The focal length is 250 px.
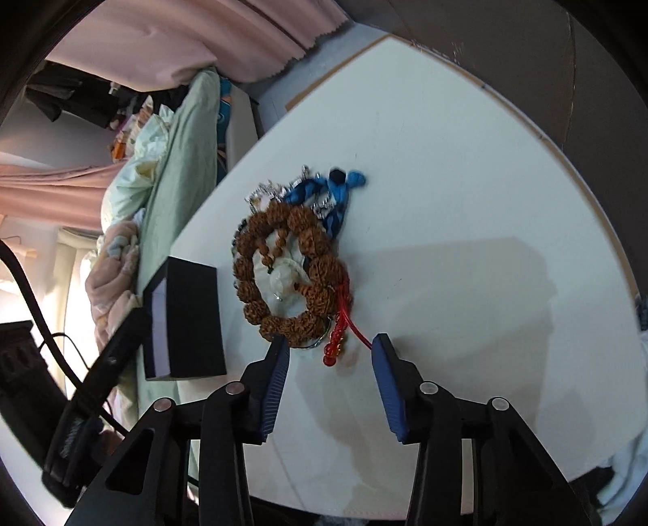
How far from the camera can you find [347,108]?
0.171m

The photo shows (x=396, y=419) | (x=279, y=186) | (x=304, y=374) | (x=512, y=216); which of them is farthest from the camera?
(x=279, y=186)

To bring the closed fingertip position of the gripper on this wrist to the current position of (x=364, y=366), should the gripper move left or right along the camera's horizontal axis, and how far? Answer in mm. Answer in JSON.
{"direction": "right", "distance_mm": 20}

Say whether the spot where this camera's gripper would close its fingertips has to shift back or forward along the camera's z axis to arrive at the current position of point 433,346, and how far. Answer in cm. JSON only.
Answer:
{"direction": "back", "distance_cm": 1.9}

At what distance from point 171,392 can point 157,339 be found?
0.379 feet

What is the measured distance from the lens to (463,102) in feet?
0.361

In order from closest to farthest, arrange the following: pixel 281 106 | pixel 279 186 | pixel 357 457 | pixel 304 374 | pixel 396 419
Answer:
1. pixel 396 419
2. pixel 357 457
3. pixel 304 374
4. pixel 279 186
5. pixel 281 106

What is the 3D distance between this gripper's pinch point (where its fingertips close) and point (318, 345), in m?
0.025

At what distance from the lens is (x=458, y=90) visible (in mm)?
112

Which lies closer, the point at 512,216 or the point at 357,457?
the point at 512,216

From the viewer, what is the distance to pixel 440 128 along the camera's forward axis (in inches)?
4.73

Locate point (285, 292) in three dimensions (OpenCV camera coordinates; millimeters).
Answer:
(-25, 8, 149)

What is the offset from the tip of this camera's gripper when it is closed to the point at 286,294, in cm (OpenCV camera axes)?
(-2.6, -2.6, 2.4)

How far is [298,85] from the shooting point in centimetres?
101.3

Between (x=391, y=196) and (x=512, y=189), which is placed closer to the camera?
(x=512, y=189)

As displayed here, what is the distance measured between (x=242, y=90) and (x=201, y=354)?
5.373 feet

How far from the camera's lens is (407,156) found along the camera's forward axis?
0.133 metres

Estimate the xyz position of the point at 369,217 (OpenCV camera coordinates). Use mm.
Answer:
(25, -37, 145)

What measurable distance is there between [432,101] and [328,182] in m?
0.094

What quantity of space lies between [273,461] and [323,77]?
1.335 meters

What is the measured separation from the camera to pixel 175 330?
18.4 centimetres

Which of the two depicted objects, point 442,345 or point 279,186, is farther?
point 279,186

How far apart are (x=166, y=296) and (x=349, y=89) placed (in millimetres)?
245

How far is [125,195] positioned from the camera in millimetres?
559

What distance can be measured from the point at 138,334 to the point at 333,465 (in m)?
0.145

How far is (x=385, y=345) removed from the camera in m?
0.103

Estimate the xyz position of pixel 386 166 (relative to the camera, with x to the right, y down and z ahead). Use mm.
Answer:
(37, -70, 142)
